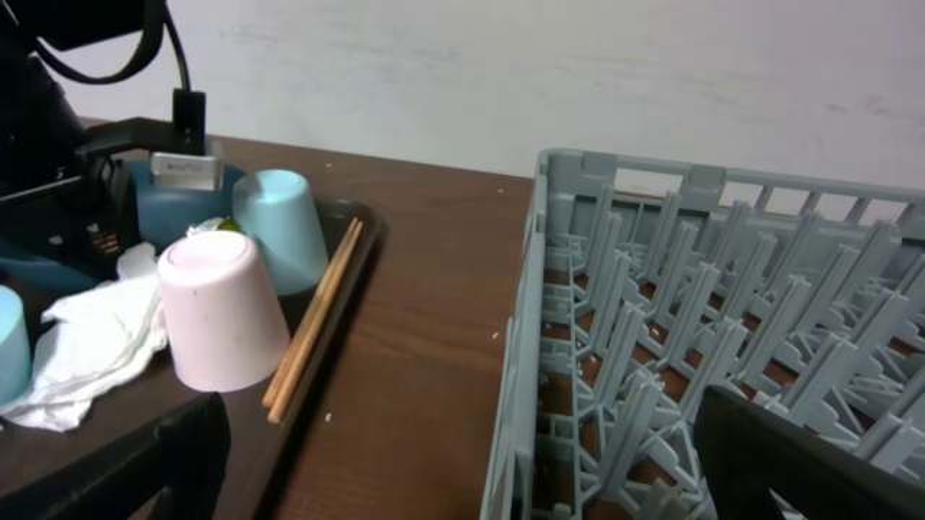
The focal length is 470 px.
Question: Please estimate how far the black tray at (36, 449) lies ahead of the gripper tips along its pointing axis. Give it in centimeters. Return JSON.
Answer: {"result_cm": 11.7}

Question: Relative to where the hand is now, is the small pale blue bowl at (275, 211) left or right? Return JSON.
Answer: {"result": "left"}

Question: Quick one: lateral offset from the jaws to the black tray at (36, 449) (centimeters)? Return JSON. Positive means left.
Answer: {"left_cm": 23.5}

Question: Tool tip moves 10 cm along its heading. Still short of the small pale blue bowl at (275, 211) afterwards? Return JSON.
Answer: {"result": true}

Question: Compute the up-down displacement of the black tray at (36, 449) from the gripper's pointing axis in the tool frame. Give it in centimeters. Return JSON. Use signs: + is down.
Answer: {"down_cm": 13.3}

